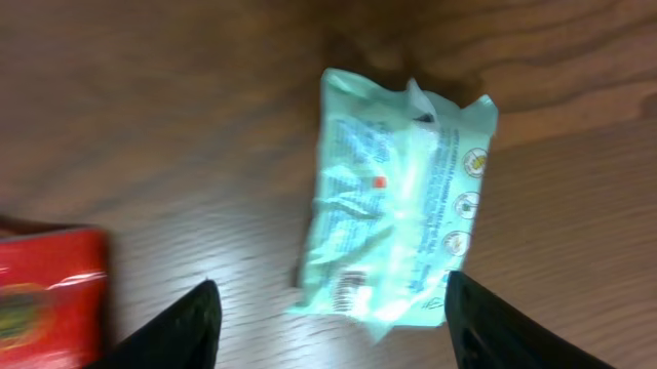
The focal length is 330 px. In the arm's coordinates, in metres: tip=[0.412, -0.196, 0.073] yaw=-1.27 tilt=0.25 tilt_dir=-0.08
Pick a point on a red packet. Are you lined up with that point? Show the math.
Red packet: at (46, 297)
Spot straight below the gripper: (312, 225)
Gap right in the image ~ -0.125 m
Gap up in the image ~ -0.030 m
Image right, in the arm's axes = (cos(yaw), sin(yaw)) = (cos(-1.27), sin(-1.27)) = (0.296, -0.955)
Image up, in the arm's axes = (-sin(yaw), cos(yaw)) = (0.955, 0.296)
Move = gap right * image right + gap up * image up = -0.125 * (0.296, -0.955) + (-0.030) * (0.955, 0.296) = (-0.066, 0.110) m
New position = tip + move = (0.412, -0.196) + (-0.066, 0.110) = (0.346, -0.086) m
Length of the move = sqrt((-0.066)**2 + 0.110**2) = 0.128 m
Lined up (within 0.02 m)? 0.128 >= 0.02, so no
